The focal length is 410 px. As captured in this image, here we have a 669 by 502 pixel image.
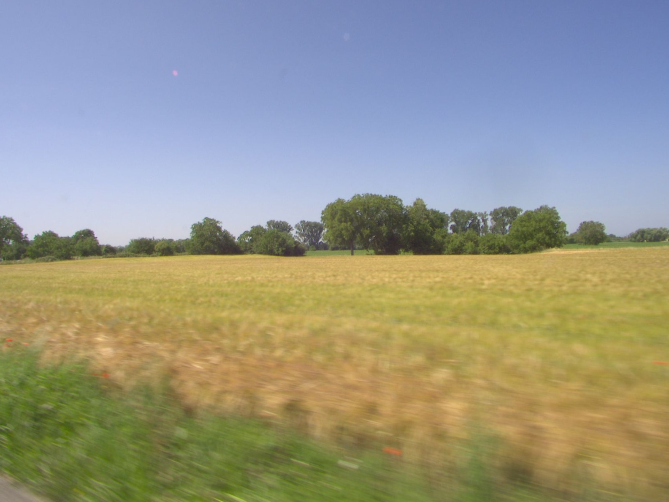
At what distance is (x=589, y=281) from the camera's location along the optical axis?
15708mm

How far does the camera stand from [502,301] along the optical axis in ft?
37.2

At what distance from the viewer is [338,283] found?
1655cm

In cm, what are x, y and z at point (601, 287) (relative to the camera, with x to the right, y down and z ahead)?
(876, 117, 1394)

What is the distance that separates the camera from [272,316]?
30.8 feet

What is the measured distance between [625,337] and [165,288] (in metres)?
14.6

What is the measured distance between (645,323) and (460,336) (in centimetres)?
415

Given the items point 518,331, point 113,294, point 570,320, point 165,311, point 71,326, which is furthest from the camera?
point 113,294

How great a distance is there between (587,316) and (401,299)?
4.78 meters

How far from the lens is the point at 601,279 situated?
16.3 meters

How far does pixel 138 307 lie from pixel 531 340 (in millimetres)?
8748

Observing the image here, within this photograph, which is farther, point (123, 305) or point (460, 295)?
point (460, 295)

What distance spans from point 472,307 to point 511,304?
1393mm

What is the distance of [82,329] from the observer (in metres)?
6.62

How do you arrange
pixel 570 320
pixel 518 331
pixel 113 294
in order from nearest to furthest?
pixel 518 331 → pixel 570 320 → pixel 113 294

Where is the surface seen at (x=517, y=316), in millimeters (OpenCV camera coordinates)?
(3917, 1347, 8985)

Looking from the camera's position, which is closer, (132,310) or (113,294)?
(132,310)

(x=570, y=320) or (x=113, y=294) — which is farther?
(x=113, y=294)

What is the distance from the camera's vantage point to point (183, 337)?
252 inches

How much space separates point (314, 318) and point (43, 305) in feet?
23.6

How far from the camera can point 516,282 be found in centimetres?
1568

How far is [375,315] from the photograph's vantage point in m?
9.97

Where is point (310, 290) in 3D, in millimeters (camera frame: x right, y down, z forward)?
(-880, 1394, 15115)
